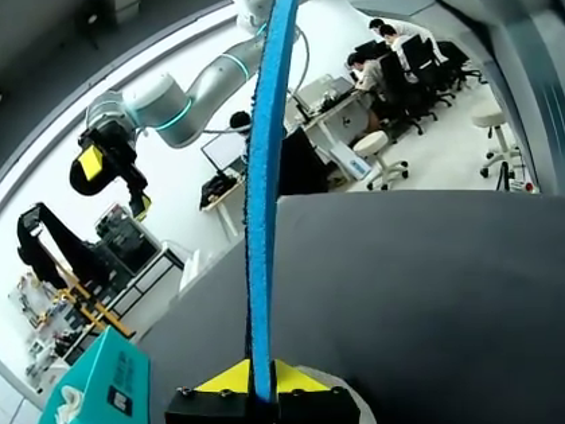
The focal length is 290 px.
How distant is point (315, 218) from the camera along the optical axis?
26.88 inches

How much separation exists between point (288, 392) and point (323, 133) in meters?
3.19

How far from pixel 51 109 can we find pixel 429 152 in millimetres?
3770

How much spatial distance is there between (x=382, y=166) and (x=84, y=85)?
10.102 ft

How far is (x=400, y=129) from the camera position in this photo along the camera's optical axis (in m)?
3.33

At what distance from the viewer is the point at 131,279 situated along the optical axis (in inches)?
92.39

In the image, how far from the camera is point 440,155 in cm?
220.7

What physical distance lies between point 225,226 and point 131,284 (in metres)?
1.17

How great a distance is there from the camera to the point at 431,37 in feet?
10.29

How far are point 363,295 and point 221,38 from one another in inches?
147.50

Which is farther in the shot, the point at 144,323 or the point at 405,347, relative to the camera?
the point at 144,323

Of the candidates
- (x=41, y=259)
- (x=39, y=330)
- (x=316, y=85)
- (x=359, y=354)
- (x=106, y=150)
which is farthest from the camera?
(x=316, y=85)

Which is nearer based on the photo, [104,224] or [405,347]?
[405,347]

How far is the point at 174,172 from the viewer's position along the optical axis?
2.93 meters

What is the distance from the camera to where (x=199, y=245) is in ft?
9.94

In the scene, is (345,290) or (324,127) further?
(324,127)

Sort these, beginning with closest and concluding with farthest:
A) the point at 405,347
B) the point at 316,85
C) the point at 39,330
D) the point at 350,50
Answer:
the point at 405,347 < the point at 39,330 < the point at 316,85 < the point at 350,50

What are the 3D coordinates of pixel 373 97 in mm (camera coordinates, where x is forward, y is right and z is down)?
(3343, 1171, -1501)

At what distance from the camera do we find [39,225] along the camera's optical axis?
1747mm

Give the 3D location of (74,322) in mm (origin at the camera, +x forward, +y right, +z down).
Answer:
(2147, -2105, 1044)

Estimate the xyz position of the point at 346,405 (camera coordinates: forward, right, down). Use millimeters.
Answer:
(71, 21, 58)

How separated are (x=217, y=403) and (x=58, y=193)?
3389 mm

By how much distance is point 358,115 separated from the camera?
3393 millimetres
